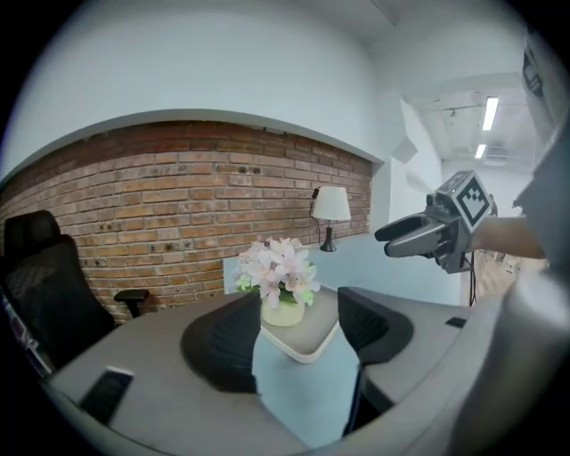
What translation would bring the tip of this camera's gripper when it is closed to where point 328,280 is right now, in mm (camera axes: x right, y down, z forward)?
(128, 151, 355)

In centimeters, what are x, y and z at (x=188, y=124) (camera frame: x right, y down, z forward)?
(-47.3, -46.7, 43.8)

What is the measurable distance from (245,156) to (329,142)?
0.507 m

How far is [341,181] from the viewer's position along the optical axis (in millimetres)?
911

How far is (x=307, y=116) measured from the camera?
1.878 feet

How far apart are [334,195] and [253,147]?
18.71 inches

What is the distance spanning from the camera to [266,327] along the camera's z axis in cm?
26.0

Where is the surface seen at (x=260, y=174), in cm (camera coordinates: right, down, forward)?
(-15.6, -26.1, 64.6)

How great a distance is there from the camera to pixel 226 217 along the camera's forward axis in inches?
23.78

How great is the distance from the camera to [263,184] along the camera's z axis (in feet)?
2.172

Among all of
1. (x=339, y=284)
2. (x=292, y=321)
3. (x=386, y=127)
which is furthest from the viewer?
(x=386, y=127)

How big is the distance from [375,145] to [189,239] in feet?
4.461

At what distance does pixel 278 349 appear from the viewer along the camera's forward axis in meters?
0.214

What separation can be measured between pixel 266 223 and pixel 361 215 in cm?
82.6

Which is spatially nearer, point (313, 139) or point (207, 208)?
point (207, 208)

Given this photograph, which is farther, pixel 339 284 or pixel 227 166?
pixel 227 166

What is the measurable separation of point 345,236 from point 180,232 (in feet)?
3.469

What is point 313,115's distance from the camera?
584mm

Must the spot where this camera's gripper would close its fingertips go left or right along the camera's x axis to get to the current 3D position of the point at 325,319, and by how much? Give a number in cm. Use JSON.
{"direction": "right", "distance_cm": 7.6}

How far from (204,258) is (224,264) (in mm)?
124

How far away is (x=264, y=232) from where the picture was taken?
0.705 m

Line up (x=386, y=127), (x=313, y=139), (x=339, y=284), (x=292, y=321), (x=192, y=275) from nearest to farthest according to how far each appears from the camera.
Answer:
1. (x=292, y=321)
2. (x=339, y=284)
3. (x=192, y=275)
4. (x=313, y=139)
5. (x=386, y=127)

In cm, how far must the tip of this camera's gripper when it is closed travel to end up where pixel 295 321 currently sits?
22.7

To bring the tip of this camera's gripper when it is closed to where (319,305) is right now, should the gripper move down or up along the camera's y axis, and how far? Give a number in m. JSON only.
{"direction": "down", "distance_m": 0.167}

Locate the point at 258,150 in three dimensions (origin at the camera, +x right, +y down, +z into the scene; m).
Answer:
(-0.165, -0.384, 0.620)

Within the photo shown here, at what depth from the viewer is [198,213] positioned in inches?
21.22

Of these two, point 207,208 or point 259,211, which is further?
point 259,211
